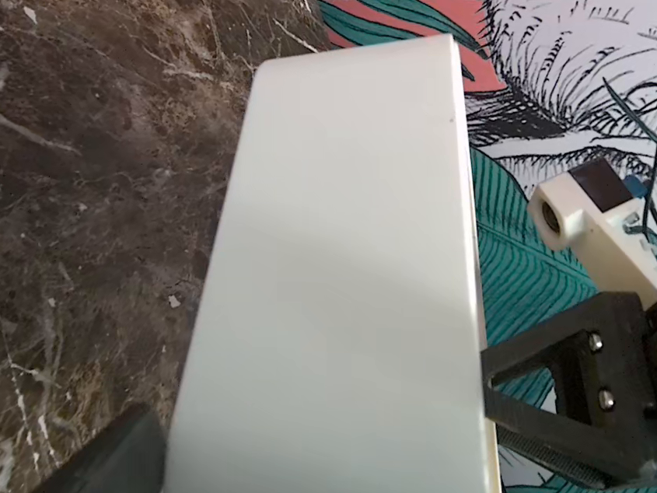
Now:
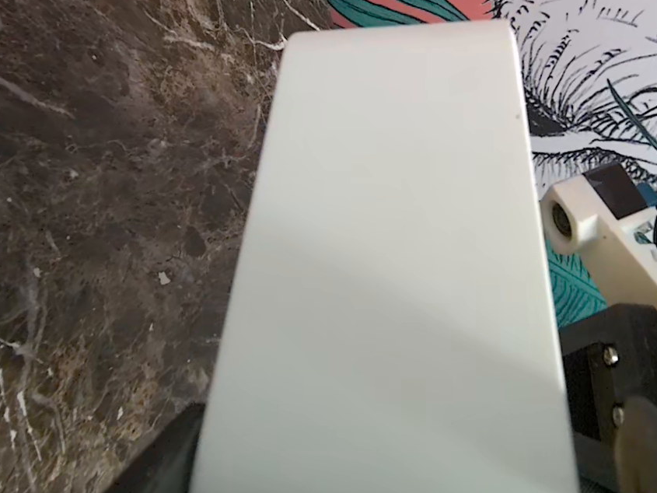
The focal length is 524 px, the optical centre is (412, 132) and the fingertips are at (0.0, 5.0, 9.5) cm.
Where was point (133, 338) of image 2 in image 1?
[146, 360]
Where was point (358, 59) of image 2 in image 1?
[318, 79]
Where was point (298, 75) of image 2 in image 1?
[265, 98]
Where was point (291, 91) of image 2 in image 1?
[257, 112]
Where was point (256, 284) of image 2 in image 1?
[227, 288]
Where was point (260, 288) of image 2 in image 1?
[230, 291]
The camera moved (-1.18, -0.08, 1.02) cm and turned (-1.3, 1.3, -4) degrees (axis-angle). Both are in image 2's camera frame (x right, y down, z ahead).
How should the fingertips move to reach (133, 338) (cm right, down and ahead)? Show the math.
Same point in image 1: (146, 360)
Lens distortion: small, but non-square pixels can throw off triangulation
Depth ≈ 24.7 cm
Right of the camera ≈ -13.2 cm
Down from the camera ≈ 9.1 cm
Offset = (right, down, depth) − fingertips = (-13.2, 9.1, 24.7) − (0.0, 5.0, 9.5) = (-13.2, 4.1, 15.2) cm
If I closed now, would that point be between the fingertips? no
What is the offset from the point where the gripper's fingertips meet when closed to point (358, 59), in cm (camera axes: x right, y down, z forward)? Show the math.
Same point in image 1: (318, 79)
Lens distortion: small
With the camera's turn undone = (318, 79) rotated by (1.3, -1.3, 4) degrees = (310, 60)
Parallax in x = 310 − 358 = -48 px
Pixels from centre = 310 − 412 = -102 px
Depth = (focal length × move right − pixels from centre × move ahead) / parallax = (524 × (-1.18) − (-102) × 1.02) / (-48) = (-618.32 − (-104.04)) / (-48) = -514.28 / (-48) = 10.7 cm
Right of the camera = (x − centre x) × depth / focal length = (358 − 412) × 10.7 / 524 = -1.1 cm
Down from the camera = (y − centre y) × depth / focal length = (59 − 132) × 10.7 / 524 = -1.5 cm
Offset = (right, down, depth) − fingertips = (-1.1, -1.5, 10.7) − (0.0, 5.0, 9.5) = (-1.1, -6.5, 1.2) cm
If I closed now, would that point be between the fingertips? no
